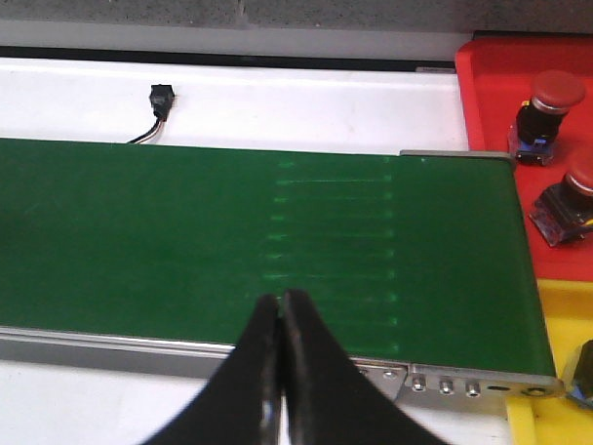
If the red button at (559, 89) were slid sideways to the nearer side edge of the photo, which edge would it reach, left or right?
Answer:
right
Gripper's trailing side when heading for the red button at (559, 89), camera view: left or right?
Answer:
left
